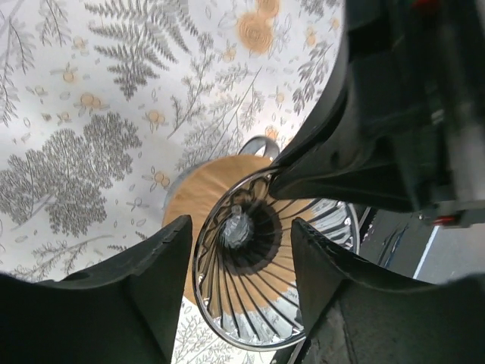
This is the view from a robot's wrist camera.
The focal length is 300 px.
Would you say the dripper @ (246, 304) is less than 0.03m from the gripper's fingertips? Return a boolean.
False
